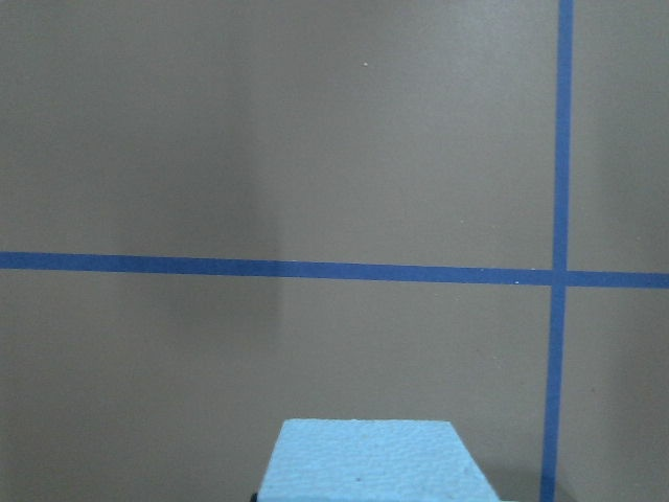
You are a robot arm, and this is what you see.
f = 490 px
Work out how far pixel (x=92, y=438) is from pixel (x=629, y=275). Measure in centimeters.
35.6
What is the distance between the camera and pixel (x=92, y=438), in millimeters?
293
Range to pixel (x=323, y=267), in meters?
0.303
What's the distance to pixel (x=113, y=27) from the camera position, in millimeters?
291
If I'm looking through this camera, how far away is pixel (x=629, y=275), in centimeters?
31.9
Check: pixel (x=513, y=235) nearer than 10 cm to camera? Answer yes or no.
No.
